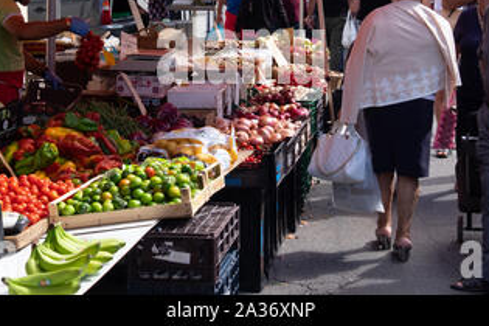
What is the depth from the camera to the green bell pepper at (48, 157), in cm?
520.3
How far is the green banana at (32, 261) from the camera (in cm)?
359.6
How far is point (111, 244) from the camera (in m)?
3.896
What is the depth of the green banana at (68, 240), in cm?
386.9
